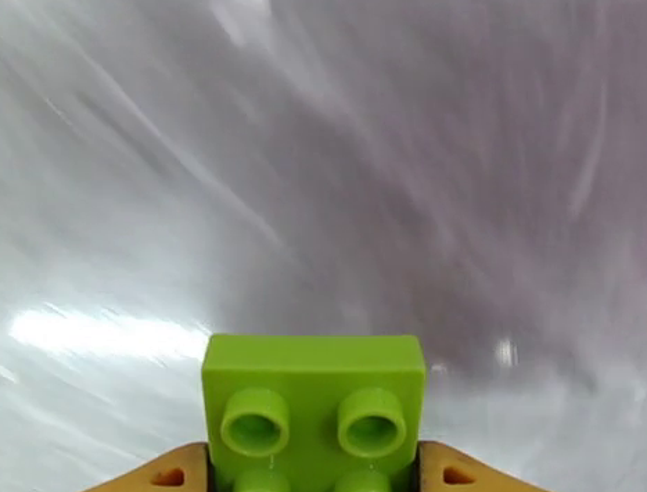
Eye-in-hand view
How far off is the single green brick at (315, 383) from whoever took this picture? Tell me briefly.
=> That's 79 mm.
How much depth separates the point at (248, 424) from the point at (122, 261)? Tell me briefly.
=> Estimated 45 mm.
Which of these is closer to the viewer: the point at (220, 469) or the point at (567, 69)? Tell me briefly.
=> The point at (220, 469) is closest.
Calculate the distance from the point at (13, 180) to the single green brick at (315, 383). Tell me briefly.
=> That's roughly 88 mm.
How far away does the point at (475, 295) sit from the point where this was shot? Tell me briefly.
=> The point at (475, 295) sits about 125 mm away.
need distance the point at (384, 194) to the point at (248, 424)
Tell me briefly.
=> approx 58 mm
Camera distance of the point at (384, 194)? Tell me briefly.
=> 119 mm.
